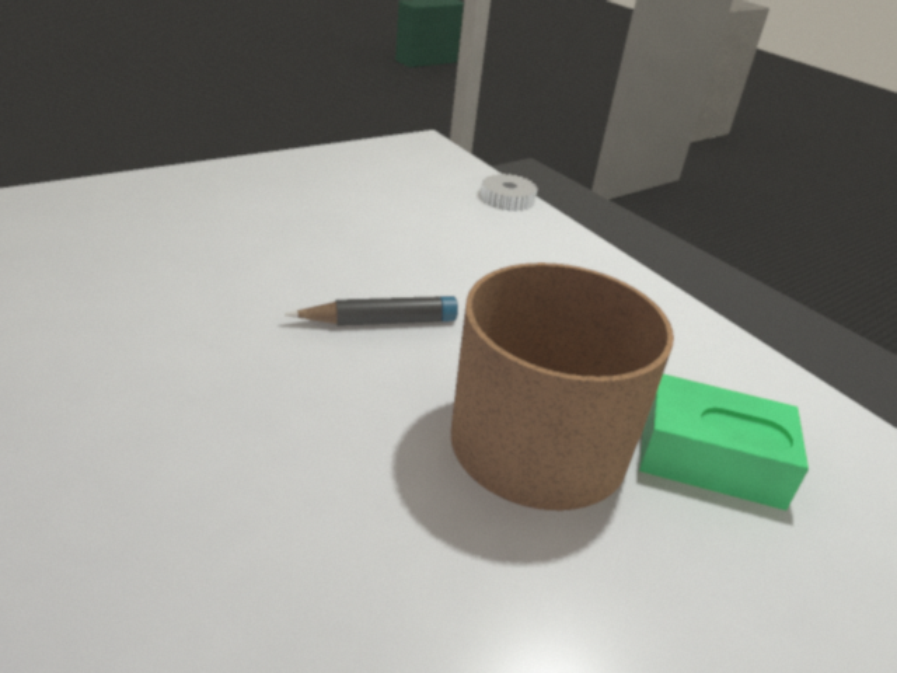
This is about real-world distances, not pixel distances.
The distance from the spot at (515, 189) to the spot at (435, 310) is 7.8 inches.
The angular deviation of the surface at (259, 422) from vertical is 90 deg.
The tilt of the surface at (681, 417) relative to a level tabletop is 0 deg.
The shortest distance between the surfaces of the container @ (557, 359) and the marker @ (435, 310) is 2.4 inches.
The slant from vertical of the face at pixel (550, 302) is 1 deg.
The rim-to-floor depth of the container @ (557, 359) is 3.0 inches.
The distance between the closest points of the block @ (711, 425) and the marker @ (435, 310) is 5.0 inches.
